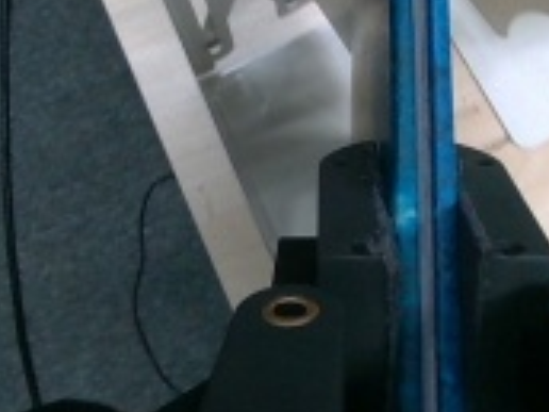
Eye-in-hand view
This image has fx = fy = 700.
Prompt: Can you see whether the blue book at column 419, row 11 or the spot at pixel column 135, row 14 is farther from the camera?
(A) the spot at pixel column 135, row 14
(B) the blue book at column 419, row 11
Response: A

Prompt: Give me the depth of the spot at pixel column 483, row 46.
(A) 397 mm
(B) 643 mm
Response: A

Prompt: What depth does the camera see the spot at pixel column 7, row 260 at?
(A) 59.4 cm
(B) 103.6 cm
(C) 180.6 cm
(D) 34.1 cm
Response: B

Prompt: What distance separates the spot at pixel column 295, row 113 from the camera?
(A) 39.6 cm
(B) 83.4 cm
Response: A

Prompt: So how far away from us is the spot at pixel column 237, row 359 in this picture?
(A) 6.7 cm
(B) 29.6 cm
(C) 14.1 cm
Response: A

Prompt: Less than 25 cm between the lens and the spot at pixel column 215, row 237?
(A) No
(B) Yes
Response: A

